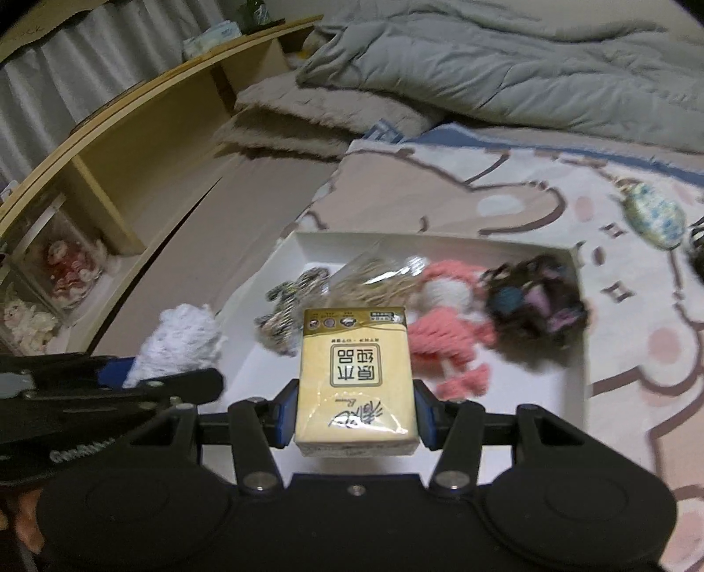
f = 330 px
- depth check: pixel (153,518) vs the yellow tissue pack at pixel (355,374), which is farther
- Probably the yellow tissue pack at pixel (355,374).
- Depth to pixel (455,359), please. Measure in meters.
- That's 0.239 m.
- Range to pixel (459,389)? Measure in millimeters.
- 239 mm or so.
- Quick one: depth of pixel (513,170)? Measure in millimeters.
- About 402 mm from the camera.
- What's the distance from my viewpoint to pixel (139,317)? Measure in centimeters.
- Its depth is about 45.3 cm.
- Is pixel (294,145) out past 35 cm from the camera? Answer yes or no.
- Yes.
